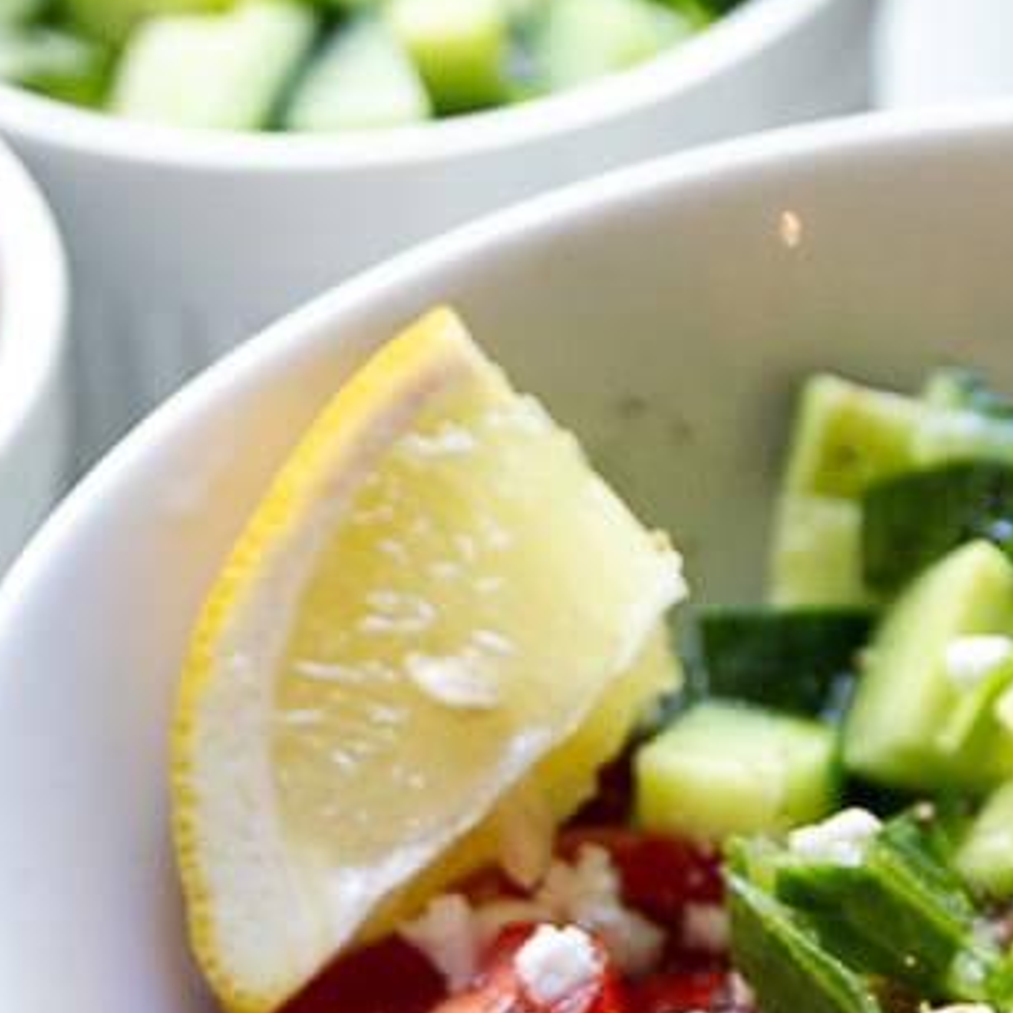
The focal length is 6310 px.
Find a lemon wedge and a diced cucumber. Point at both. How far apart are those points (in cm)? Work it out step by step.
Lemon wedge: at (404, 664), depth ~ 54.3 cm
Diced cucumber: at (935, 674), depth ~ 55.4 cm
Difference in the image plane ~ 4.6 cm
Depth difference = 55.4 - 54.3 = 1.1 cm
Total distance = sqrt(difference in the image plane**2 + depth difference**2) = sqrt(4.6**2 + 1.1**2) = 4.7 cm
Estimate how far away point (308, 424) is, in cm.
55.8
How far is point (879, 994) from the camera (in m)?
0.524
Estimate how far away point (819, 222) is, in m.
0.582
